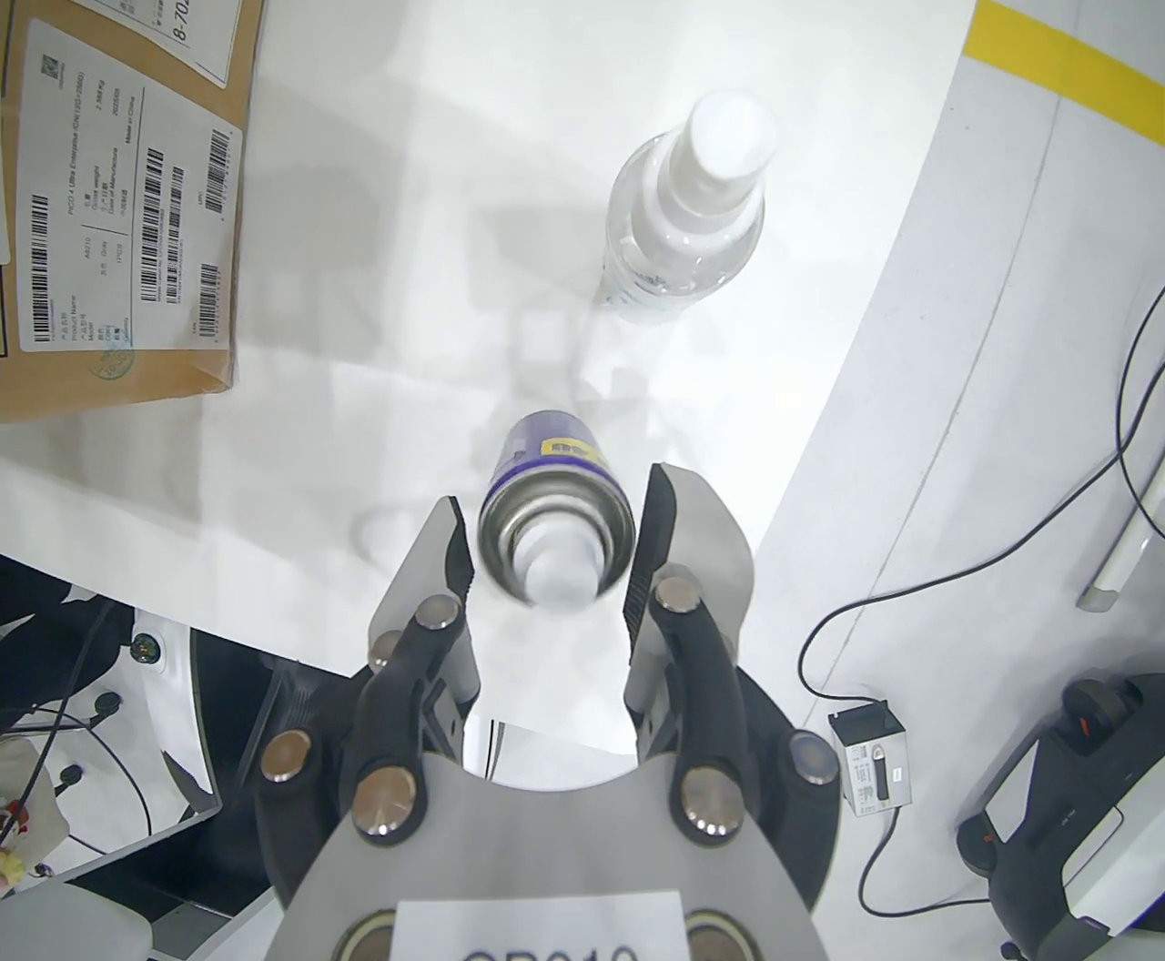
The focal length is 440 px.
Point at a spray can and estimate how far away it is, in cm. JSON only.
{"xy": [556, 525], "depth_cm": 9.6}
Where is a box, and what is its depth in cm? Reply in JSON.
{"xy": [871, 739], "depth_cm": 78.9}
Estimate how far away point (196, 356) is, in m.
0.199
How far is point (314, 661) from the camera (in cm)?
28.2
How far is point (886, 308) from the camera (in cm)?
65.9
